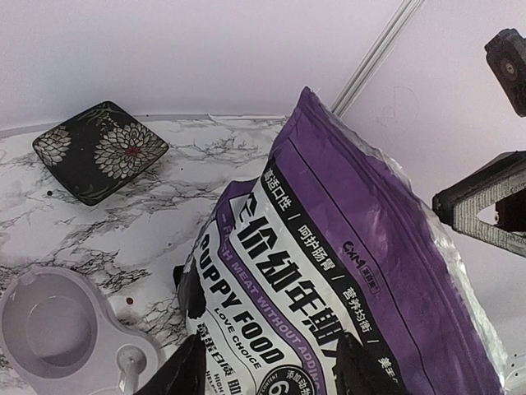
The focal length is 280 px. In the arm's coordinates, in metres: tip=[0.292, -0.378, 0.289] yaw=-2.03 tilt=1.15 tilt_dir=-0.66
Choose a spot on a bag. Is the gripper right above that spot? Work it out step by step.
Bag: pixel (320, 248)
Spot straight below the gripper: (180, 373)
Offset right in the image ≈ 0.055 m
Offset up in the image ≈ 0.074 m
Image right, in the arm's axes = (cos(yaw), sin(yaw)) = (cos(-2.03), sin(-2.03)) = (-0.443, -0.896)
Image up, in the arm's axes = (-sin(yaw), cos(yaw)) = (0.896, -0.443)
Move = offset right * image right + offset up * image up = 0.055 * (-0.443, -0.896) + 0.074 * (0.896, -0.443) = (0.042, -0.082) m
New position = tip + move = (0.292, -0.378) + (0.042, -0.082) = (0.334, -0.460) m
Length of the move = sqrt(0.042^2 + (-0.082)^2) = 0.092 m
Lined up (within 0.02 m)? 0.092 >= 0.02, so no
